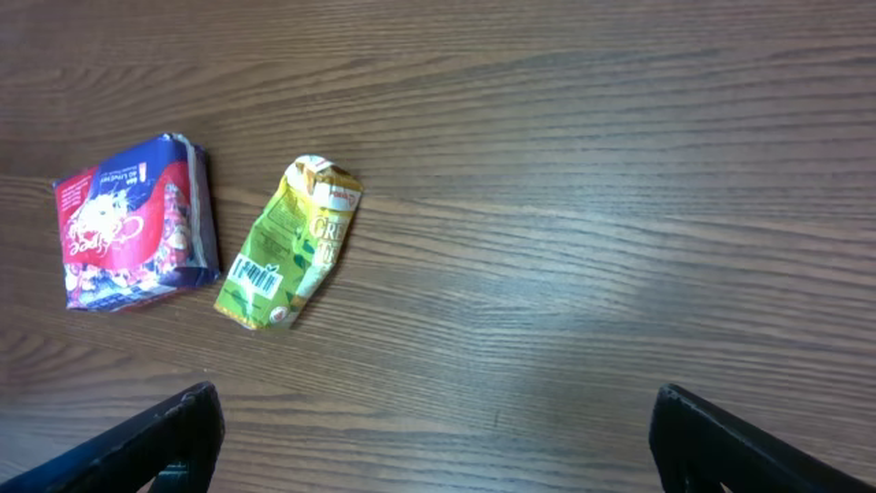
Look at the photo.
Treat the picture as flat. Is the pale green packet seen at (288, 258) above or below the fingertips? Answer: Above
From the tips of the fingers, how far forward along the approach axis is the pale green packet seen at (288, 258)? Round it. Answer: 22 cm
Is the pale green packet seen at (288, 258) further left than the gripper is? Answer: Yep
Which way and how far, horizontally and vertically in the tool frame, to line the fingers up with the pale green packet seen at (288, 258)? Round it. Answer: Left 11 cm / down 8 cm
